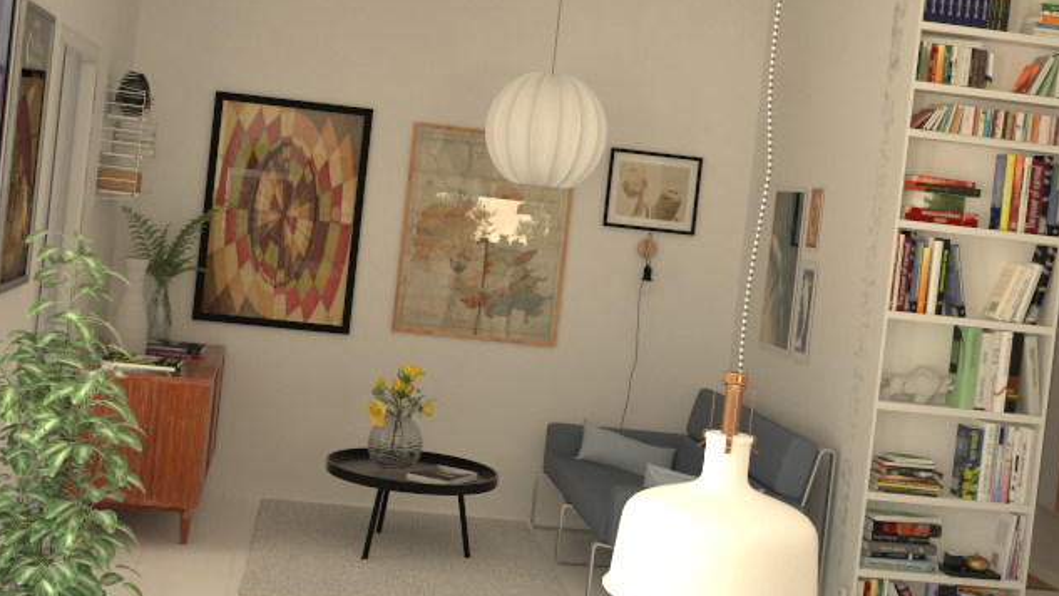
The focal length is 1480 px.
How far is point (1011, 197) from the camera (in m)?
5.93
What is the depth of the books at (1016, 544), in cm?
598.9
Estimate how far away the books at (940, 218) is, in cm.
589.5
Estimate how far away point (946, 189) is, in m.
5.90
